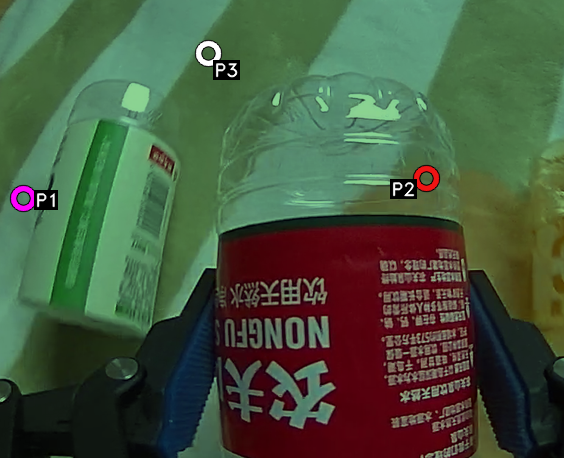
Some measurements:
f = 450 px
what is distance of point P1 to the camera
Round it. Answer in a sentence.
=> In camera coordinates, point P1 has a depth of 10 inches.
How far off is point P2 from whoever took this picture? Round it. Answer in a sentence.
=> The camera is separated from point P2 by 4 inches.
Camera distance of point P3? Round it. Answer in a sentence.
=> Looking through the camera, point P3 is about 10 inches away.
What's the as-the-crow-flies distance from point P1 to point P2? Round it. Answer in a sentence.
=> The segment joining point P1 and point P2 has a length of 10 inches.
